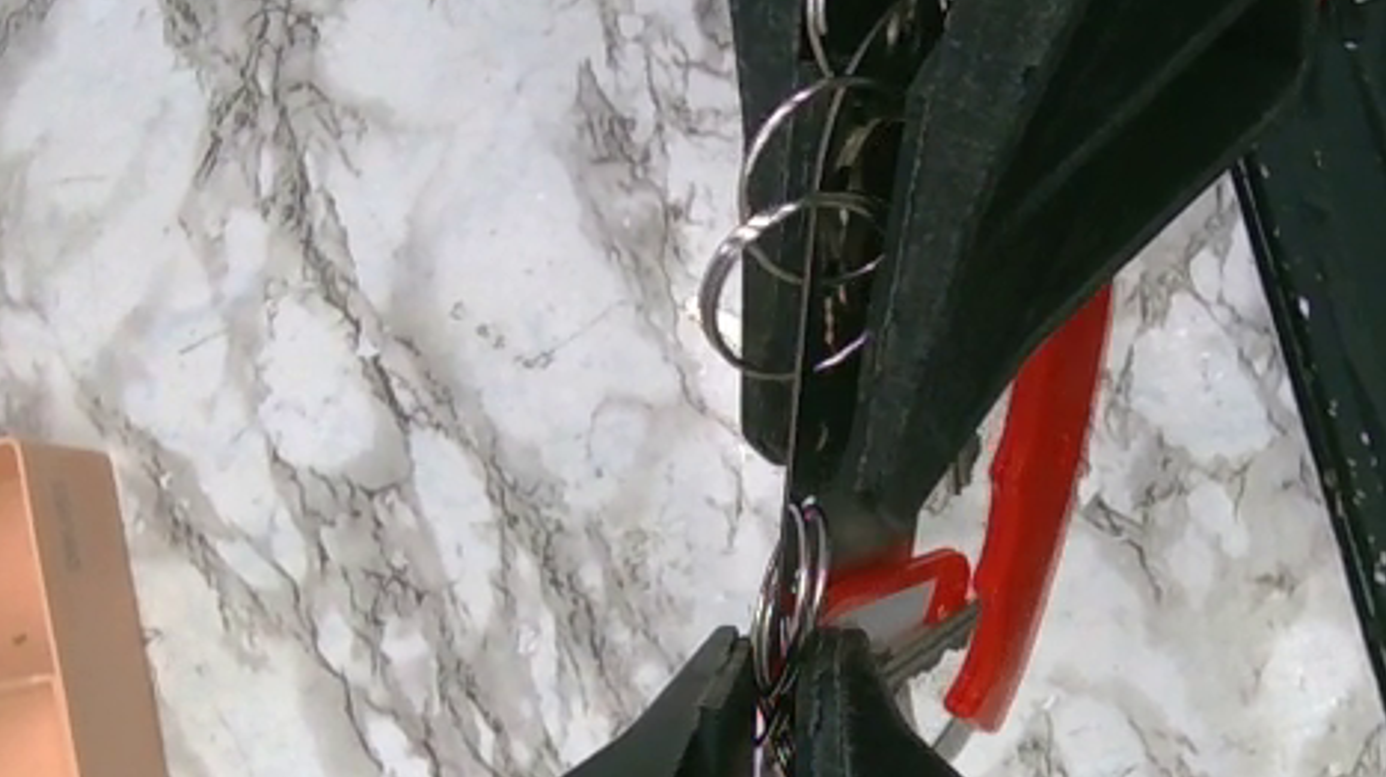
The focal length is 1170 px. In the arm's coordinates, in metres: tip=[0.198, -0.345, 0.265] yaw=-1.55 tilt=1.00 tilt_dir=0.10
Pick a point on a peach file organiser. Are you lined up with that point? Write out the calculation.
Peach file organiser: pixel (19, 733)
Going straight down, the gripper lands at: (908, 653)
Error right in the image ≈ -0.311 m
Error up in the image ≈ -0.027 m
Image right, in the arm's axes = (cos(yaw), sin(yaw)) = (cos(-1.55), sin(-1.55)) = (0.021, -1.000)
Image up, in the arm's axes = (-sin(yaw), cos(yaw)) = (1.000, 0.021)
Move = error right * image right + error up * image up = -0.311 * (0.021, -1.000) + (-0.027) * (1.000, 0.021) = (-0.034, 0.310) m
New position = tip + move = (0.198, -0.345) + (-0.034, 0.310) = (0.164, -0.035) m
Length of the move = sqrt((-0.034)^2 + 0.310^2) = 0.312 m
Lined up (within 0.02 m)? 0.312 >= 0.02, so no
